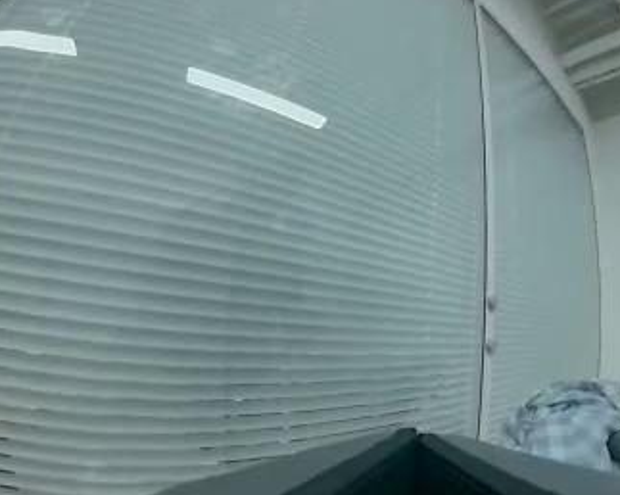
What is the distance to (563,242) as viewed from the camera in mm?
852

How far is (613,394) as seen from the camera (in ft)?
0.467

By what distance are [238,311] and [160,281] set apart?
0.110 metres

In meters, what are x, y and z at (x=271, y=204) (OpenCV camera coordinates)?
(-0.058, -0.065, 0.459)

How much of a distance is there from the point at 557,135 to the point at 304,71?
4.124ft

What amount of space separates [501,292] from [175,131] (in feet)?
2.510

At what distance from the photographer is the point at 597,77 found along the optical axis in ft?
3.779

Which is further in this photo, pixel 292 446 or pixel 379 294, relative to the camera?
pixel 379 294

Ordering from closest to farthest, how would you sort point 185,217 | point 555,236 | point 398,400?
point 185,217
point 398,400
point 555,236

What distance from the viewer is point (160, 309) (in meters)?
0.374

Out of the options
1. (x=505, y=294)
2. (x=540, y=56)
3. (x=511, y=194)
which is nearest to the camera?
(x=505, y=294)

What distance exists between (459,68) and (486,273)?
63.2 cm

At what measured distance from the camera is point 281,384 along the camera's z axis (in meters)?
0.409

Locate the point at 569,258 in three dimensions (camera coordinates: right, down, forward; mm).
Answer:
(1027, 7, 858)

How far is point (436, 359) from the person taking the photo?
525 mm

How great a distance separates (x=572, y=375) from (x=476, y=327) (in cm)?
73.4

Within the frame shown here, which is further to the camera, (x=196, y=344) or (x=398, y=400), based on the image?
(x=398, y=400)

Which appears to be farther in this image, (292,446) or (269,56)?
(269,56)

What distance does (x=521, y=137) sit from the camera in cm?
82.2

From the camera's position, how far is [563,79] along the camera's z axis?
1.218 metres

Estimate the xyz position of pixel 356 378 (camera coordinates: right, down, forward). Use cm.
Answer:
(6.8, 22.0, 45.3)

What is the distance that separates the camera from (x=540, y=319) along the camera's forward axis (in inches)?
27.32

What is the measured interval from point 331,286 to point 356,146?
266 mm
